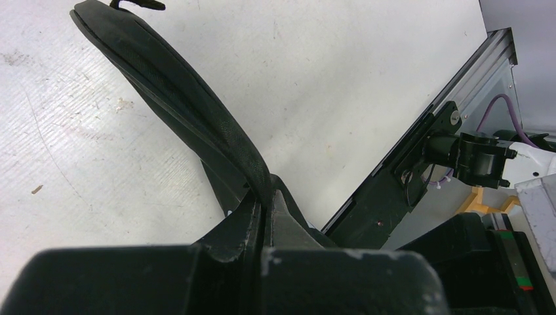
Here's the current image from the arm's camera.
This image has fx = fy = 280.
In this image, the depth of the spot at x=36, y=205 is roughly 29.8cm.
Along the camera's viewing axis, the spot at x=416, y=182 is 57.7cm out.
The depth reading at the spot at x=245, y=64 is 36.3cm.
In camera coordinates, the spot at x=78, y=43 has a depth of 28.1cm.
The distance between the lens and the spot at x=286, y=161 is 42.7cm.
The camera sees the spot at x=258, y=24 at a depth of 35.7cm.
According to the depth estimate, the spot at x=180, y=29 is 32.0cm from the camera.
